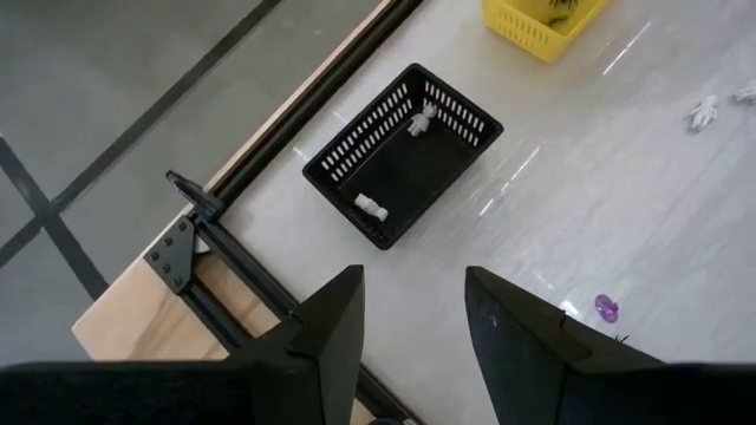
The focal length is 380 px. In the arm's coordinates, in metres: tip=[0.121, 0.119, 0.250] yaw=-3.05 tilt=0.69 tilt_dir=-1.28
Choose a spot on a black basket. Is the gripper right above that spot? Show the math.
Black basket: at (384, 164)
Where the gripper would land: (439, 325)
Error right in the image ≈ -0.049 m
Error up in the image ≈ 0.161 m
Image right, in the arm's axes = (cos(yaw), sin(yaw)) = (cos(-3.05), sin(-3.05)) = (-0.996, -0.091)
Image up, in the arm's axes = (-sin(yaw), cos(yaw)) = (0.091, -0.996)
Move = error right × image right + error up × image up = -0.049 × (-0.996, -0.091) + 0.161 × (0.091, -0.996) = (0.063, -0.156) m
New position = tip + move = (0.121, 0.119) + (0.063, -0.156) = (0.184, -0.037) m
Distance to move = √(0.063² + (-0.156)²) = 0.168 m
Lined up (within 0.02 m)? 0.168 ≥ 0.02, so no
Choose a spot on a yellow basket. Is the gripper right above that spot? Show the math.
Yellow basket: at (517, 18)
Where the gripper would land: (439, 325)
Error right in the image ≈ 0.092 m
Error up in the image ≈ 0.289 m
Image right, in the arm's axes = (cos(yaw), sin(yaw)) = (cos(-3.05), sin(-3.05)) = (-0.996, -0.091)
Image up, in the arm's axes = (-sin(yaw), cos(yaw)) = (0.091, -0.996)
Move = error right × image right + error up × image up = 0.092 × (-0.996, -0.091) + 0.289 × (0.091, -0.996) = (-0.065, -0.296) m
New position = tip + move = (0.121, 0.119) + (-0.065, -0.296) = (0.056, -0.177) m
Distance to move = √((-0.065)² + (-0.296)²) = 0.303 m
Lined up (within 0.02 m)? 0.303 ≥ 0.02, so no
